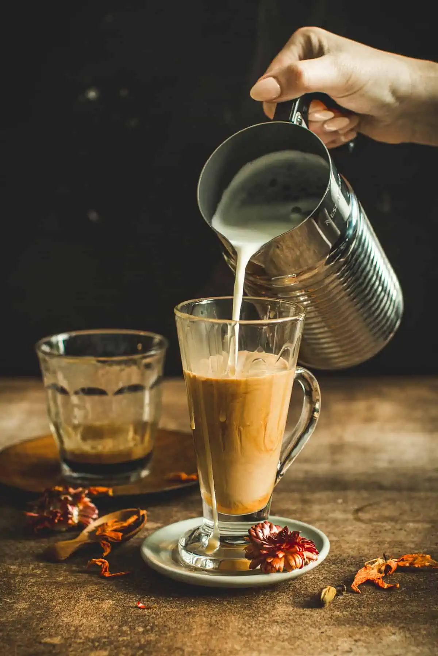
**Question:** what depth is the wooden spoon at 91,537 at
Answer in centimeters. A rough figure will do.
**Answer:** roughly 63 centimeters

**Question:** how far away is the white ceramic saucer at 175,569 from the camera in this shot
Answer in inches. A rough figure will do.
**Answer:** roughly 22 inches

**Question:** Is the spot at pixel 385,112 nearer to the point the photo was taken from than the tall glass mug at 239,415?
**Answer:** no

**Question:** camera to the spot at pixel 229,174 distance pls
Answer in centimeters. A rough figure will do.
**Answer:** roughly 65 centimeters

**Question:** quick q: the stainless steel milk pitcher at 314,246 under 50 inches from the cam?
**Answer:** yes

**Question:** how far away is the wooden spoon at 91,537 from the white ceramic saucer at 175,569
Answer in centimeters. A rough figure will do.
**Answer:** roughly 8 centimeters

